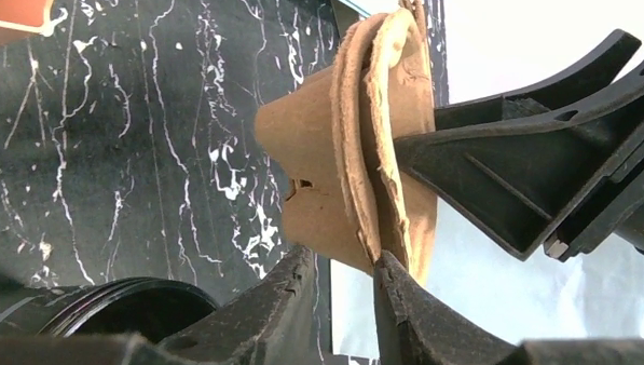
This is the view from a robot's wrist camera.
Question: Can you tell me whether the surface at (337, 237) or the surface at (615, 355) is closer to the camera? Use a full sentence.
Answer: Between the surface at (337, 237) and the surface at (615, 355), the one more in the foreground is the surface at (615, 355).

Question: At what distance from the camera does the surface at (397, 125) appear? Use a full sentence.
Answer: The surface at (397, 125) sits 223mm from the camera.

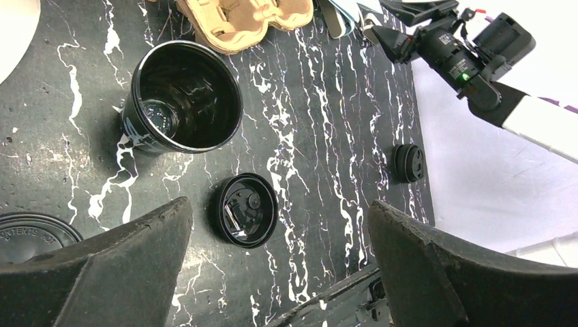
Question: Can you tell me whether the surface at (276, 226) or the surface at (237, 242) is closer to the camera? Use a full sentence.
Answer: Between the surface at (276, 226) and the surface at (237, 242), the one more in the foreground is the surface at (237, 242).

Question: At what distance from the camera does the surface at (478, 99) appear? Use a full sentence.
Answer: The surface at (478, 99) sits 450mm from the camera.

